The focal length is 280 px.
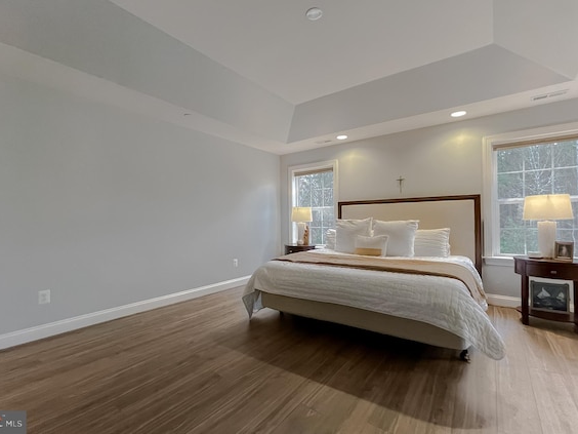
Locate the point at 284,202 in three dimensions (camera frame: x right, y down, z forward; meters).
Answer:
(-0.09, -0.28, 5.43)

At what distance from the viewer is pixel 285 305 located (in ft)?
9.32

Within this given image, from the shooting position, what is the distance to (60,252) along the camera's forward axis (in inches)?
106

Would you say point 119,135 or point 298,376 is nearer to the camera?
point 298,376

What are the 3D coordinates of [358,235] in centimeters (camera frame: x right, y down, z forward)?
(92, 25, 373)

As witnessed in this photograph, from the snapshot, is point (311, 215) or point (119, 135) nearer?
point (119, 135)

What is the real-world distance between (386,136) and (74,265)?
430cm

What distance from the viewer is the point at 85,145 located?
286 cm

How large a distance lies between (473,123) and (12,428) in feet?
16.3

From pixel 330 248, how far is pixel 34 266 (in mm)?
3352

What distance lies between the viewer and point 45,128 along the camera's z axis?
260 centimetres

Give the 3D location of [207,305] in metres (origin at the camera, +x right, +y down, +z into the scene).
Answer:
(-1.05, 1.14, 3.57)

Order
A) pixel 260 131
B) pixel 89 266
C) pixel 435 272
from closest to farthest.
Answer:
pixel 435 272 < pixel 89 266 < pixel 260 131

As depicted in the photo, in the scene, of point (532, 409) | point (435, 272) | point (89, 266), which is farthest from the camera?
point (89, 266)

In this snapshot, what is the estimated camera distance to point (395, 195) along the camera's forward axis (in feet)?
13.8

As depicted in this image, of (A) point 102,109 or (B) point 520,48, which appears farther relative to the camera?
(A) point 102,109

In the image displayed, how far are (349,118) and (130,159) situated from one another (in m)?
2.82

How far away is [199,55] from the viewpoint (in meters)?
2.66

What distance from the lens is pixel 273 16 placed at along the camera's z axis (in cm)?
221

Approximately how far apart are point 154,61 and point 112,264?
215 centimetres

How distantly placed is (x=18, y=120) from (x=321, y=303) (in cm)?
319

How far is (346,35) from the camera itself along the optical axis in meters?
2.43

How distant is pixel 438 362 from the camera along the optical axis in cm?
212
